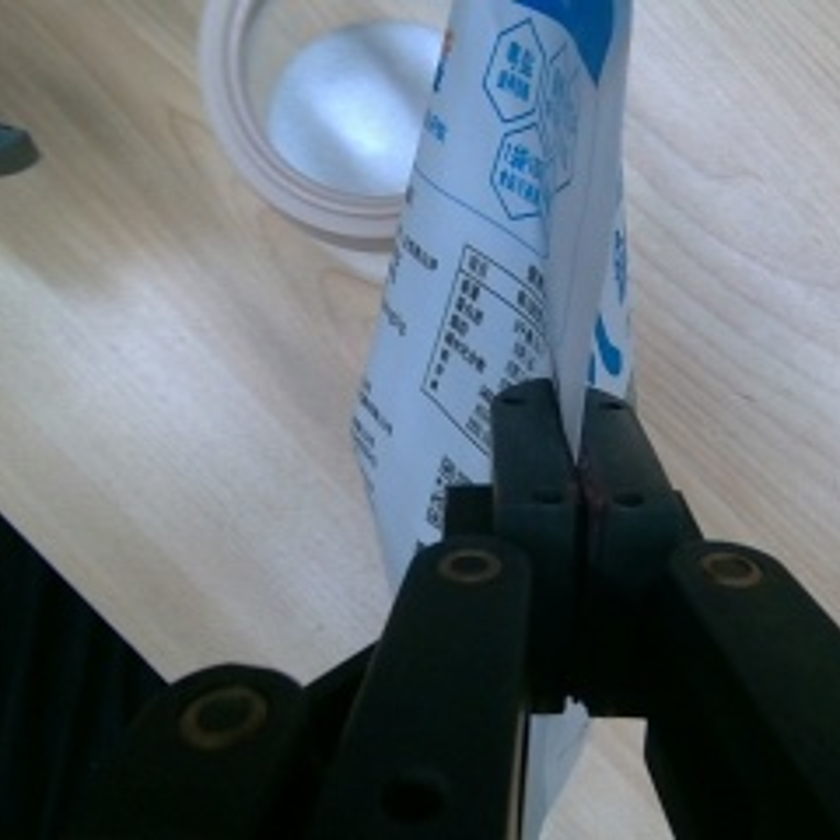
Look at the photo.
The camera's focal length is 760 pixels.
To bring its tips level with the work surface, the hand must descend 149 millimeters.
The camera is 261 millimeters above the work surface.
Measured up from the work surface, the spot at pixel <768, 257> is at 0 millimeters.
